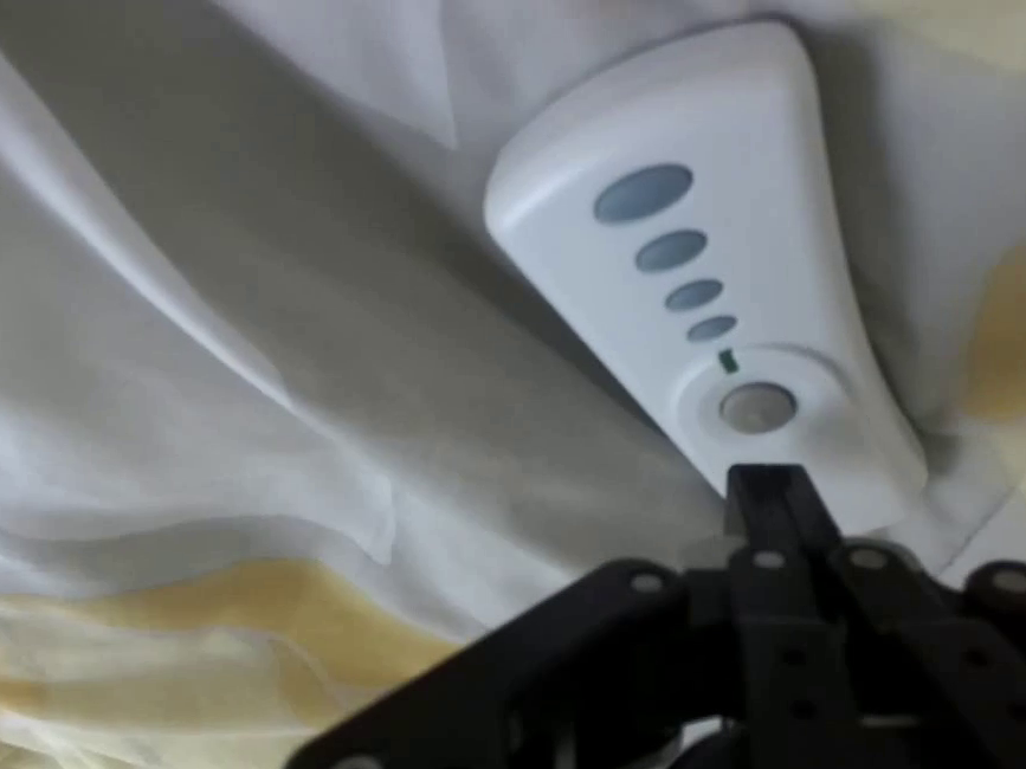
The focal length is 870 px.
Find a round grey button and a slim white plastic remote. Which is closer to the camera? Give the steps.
Round grey button: at (759, 406), depth ≈ 17.5 cm
Slim white plastic remote: at (659, 205), depth ≈ 14.4 cm
Depths: 14.4 < 17.5
Closer: slim white plastic remote
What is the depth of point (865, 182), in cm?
16.0
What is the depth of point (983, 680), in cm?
9.3
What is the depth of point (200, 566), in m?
0.217
